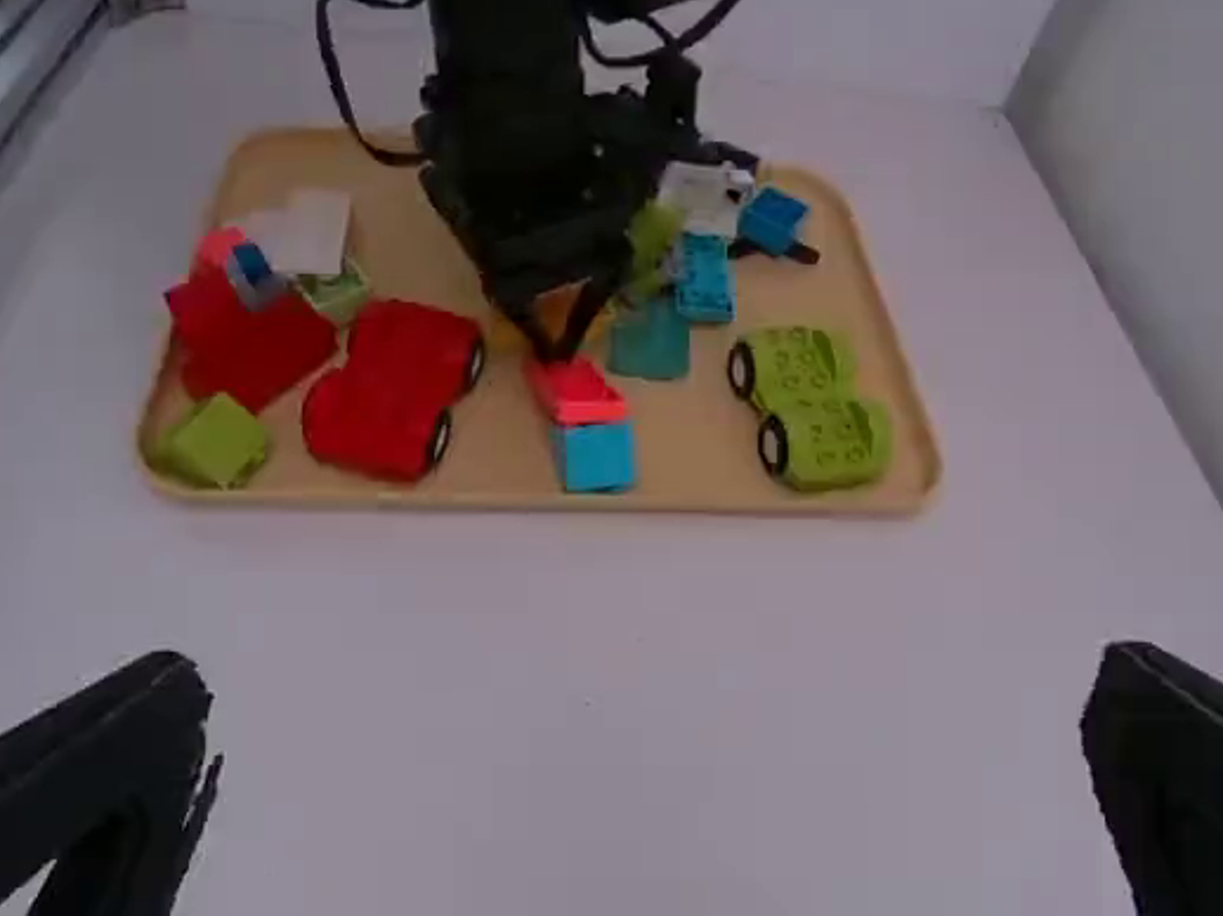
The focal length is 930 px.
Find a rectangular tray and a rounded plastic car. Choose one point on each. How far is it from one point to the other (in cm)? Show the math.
Rectangular tray: at (702, 463), depth ≈ 45.2 cm
Rounded plastic car: at (383, 383), depth ≈ 42.0 cm
Difference across the image ≈ 15.1 cm
Depth difference = 45.2 - 42.0 = 3.2 cm
Total distance = √(difference across the image² + depth difference²) = √(15.1² + 3.2²) = 15.4 cm
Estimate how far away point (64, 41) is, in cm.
56.0
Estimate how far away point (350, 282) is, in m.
0.462
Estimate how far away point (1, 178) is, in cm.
49.8
